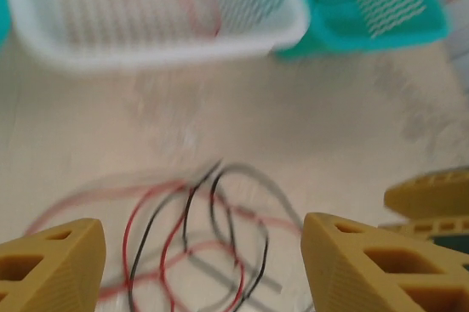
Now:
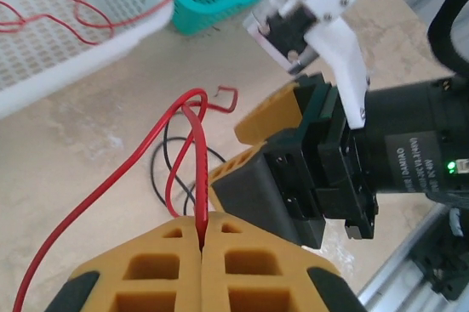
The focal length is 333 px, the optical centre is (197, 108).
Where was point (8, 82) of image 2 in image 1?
[105, 39]
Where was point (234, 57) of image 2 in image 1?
[316, 98]
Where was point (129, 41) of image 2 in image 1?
[263, 45]
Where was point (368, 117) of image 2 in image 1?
out of view
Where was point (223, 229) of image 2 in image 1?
on the gripper
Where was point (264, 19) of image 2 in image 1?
moved
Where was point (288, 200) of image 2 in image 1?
out of view
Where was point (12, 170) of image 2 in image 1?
[81, 131]
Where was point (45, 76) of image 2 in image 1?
[180, 47]
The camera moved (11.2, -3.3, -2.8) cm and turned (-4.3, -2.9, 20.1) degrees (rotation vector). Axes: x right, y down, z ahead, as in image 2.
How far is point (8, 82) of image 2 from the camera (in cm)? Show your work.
In image 1: (105, 39)
Lens distortion: small
Corrected for the turn = (105, 39) rotated by (4.3, 2.9, -20.1) degrees = (99, 47)
Shift in x = 99 - 8 = 91 px
Pixels from centre = 99 - 197 = -98 px
Depth = (focal length * move right - pixels from centre * move ahead) / shift = (333 * 11.2 - (-98) * (-2.8)) / 91 = (3729.6 - 274.4) / 91 = 3455.2 / 91 = 38.0 cm
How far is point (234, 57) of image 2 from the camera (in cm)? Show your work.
In image 1: (316, 98)
Lens distortion: small
Corrected for the turn = (316, 98) rotated by (4.3, 2.9, -20.1) degrees = (321, 28)
Shift in x = 321 - 234 = 87 px
Pixels from centre = 321 - 197 = 124 px
Depth = (focal length * move right - pixels from centre * move ahead) / shift = (333 * 11.2 - 124 * (-2.8)) / 87 = (3729.6 - (-347.2)) / 87 = 4076.8 / 87 = 46.9 cm
